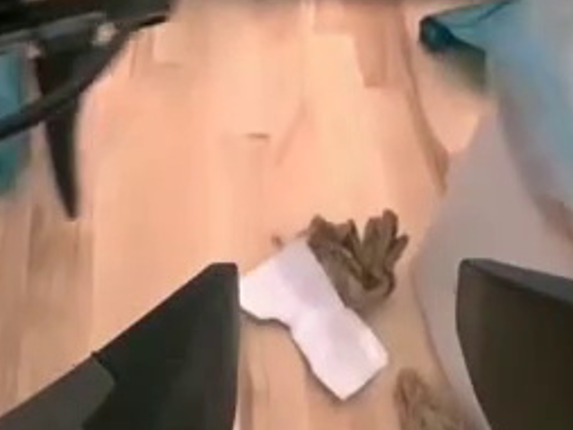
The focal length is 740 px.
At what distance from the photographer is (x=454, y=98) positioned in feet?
2.096

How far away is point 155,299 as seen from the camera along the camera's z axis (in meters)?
0.496

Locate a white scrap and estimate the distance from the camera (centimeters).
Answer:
(318,320), 50.0 centimeters

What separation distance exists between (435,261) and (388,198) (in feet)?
0.306

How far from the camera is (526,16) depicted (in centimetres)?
32.1

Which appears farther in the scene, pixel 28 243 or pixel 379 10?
pixel 379 10

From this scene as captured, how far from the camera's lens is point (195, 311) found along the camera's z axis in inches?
3.43

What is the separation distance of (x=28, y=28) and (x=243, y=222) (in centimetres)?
26.6

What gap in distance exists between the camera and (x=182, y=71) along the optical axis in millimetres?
606

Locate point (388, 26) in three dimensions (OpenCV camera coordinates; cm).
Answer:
(9.5, -17.7, 67.4)

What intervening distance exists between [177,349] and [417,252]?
0.477m

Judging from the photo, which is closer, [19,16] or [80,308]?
[19,16]

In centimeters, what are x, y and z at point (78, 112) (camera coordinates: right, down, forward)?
(-9.0, -4.5, 31.4)

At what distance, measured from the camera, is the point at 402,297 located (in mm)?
526

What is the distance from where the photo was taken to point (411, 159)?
0.594 metres

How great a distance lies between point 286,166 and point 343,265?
0.117 metres

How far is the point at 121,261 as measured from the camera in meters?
0.507

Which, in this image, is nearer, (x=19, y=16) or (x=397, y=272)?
(x=19, y=16)
